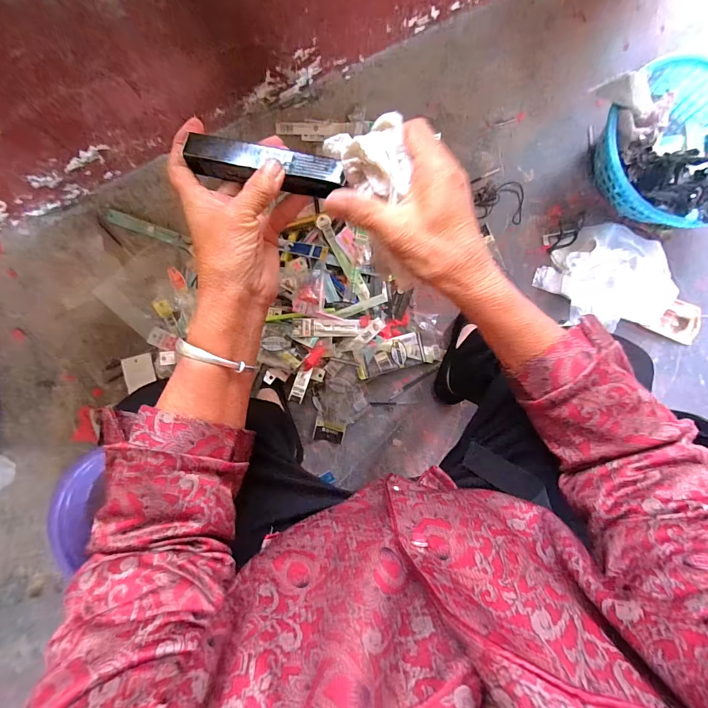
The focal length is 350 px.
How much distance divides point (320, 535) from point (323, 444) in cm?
48.9

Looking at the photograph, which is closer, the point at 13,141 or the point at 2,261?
the point at 13,141

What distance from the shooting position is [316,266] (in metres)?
0.724

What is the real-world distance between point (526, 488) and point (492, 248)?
57.6 centimetres

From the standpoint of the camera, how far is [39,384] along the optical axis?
0.726 metres

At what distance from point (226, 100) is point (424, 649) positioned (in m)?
0.858

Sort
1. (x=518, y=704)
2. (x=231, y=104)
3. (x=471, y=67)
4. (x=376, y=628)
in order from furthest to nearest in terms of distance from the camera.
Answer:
(x=471, y=67), (x=231, y=104), (x=376, y=628), (x=518, y=704)

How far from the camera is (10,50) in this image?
1.528 feet

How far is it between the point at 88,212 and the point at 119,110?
227 millimetres

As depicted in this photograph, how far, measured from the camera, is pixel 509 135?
2.497 feet

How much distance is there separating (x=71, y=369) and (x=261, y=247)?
0.717 metres

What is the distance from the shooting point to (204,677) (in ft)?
0.499

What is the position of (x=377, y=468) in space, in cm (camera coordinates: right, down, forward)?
(4.9, 24.3, 74.6)

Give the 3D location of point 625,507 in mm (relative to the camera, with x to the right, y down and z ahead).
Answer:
(173, 98, 224)

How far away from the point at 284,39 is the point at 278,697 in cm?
85.6

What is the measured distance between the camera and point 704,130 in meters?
0.742

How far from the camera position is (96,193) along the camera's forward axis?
73.6 centimetres

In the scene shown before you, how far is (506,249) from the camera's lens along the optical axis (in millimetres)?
757

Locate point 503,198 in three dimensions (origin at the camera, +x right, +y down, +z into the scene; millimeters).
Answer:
(327, -340, 771)

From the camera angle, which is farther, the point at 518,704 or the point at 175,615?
the point at 175,615

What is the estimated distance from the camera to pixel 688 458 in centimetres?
23.2

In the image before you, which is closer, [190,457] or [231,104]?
[190,457]

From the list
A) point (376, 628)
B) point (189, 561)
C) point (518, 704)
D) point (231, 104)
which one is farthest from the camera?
point (231, 104)
